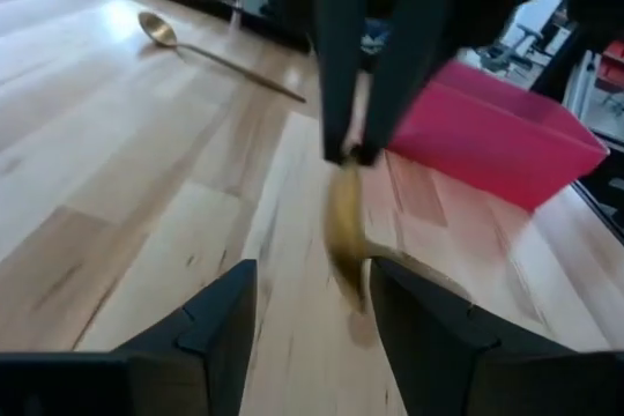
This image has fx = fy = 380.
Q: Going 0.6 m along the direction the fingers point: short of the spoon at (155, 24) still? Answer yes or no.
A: No
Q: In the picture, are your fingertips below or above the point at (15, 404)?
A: The fingertips appear above the point at (15, 404) in the picture.
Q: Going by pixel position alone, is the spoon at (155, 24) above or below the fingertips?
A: The spoon at (155, 24) appears above the fingertips in the picture.
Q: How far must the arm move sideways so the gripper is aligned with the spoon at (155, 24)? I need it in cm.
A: From here, 13.5 cm to the left.
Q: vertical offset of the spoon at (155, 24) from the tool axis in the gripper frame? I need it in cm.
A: Go 10.2 cm up.
